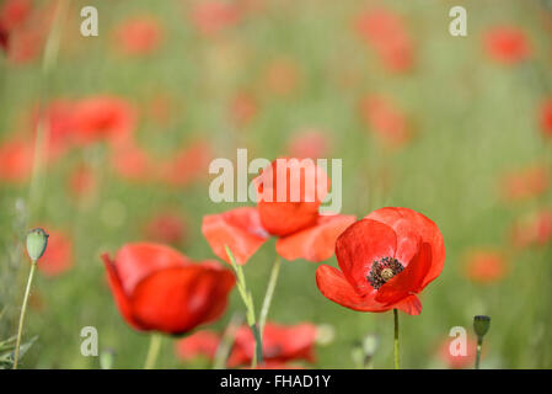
Question: The poppy seed pod @ 36,243 — how wide is it in reality (m)? Just the number.
Answer: 0.010

Question: Tell me how far into the scene the poppy petal @ 315,239 sits, measured from the camera. I need it in m. Just the number.
Answer: 0.541

Question: Which would need a longer box to fit in, the black poppy center @ 384,271 or the poppy petal @ 315,239?
Answer: poppy petal

Question: Tell me the actual length of the red poppy flower @ 280,217. I need it in m. Just the number.
Answer: 0.079

Question: Guess the length of the poppy seed pod @ 36,243. I need it in m. Just the number.
Answer: 0.017

Question: i need the depth for the poppy seed pod @ 36,243
I need it in m. Just the number.
Answer: 0.519

